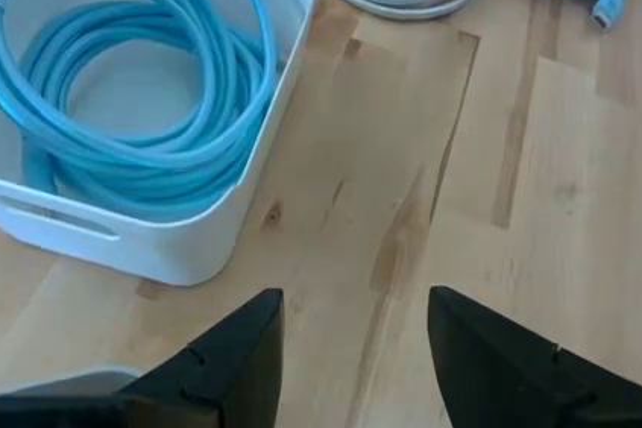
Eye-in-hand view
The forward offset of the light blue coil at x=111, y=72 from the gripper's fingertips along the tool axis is 21.9 centimetres.
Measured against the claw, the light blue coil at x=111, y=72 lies left.
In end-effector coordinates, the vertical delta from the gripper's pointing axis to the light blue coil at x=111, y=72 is 3.9 centimetres up.
